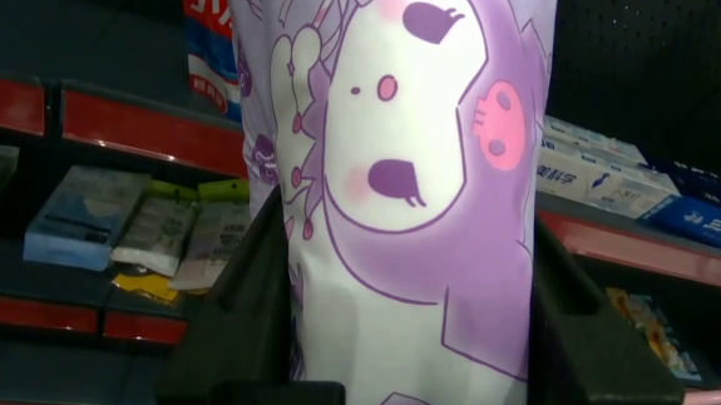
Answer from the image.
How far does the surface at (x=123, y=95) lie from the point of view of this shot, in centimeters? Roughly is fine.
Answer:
Approximately 36 centimeters.
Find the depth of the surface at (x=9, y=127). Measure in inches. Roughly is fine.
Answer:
Approximately 14 inches.
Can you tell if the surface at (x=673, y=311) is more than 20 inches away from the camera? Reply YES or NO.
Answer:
YES.
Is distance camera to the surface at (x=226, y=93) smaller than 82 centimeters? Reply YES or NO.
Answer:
YES.
